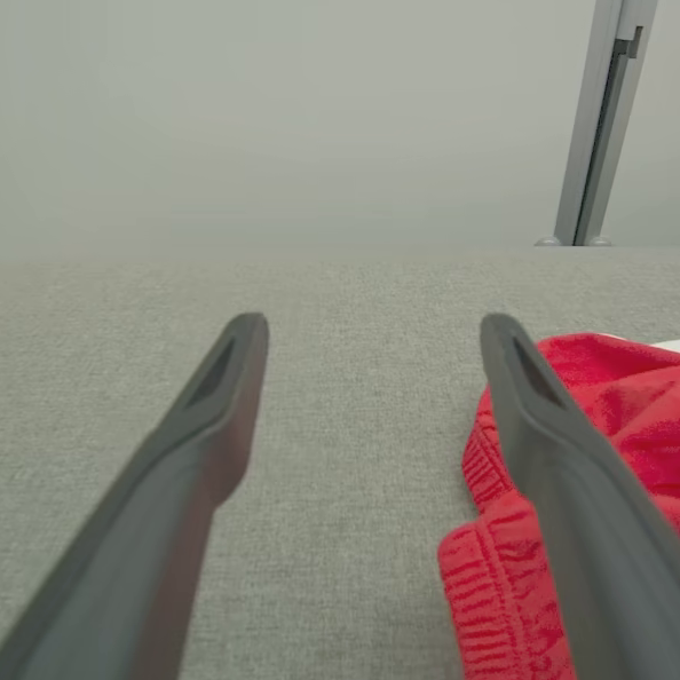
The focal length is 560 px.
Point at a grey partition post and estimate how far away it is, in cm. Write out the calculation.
Location: (607, 86)
Edge pixels: (585, 63), (639, 73)
Apparent span = sqrt((639 - 585)**2 + (73 - 63)**2) = 55 px
Actual span ~ 6.7 cm
Distance from the camera = focal length * actual span / apparent span = 560 * 6.7 / 55 = 68.2 cm
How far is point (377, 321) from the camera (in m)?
0.34
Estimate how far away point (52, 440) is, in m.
0.26
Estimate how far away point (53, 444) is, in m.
0.26
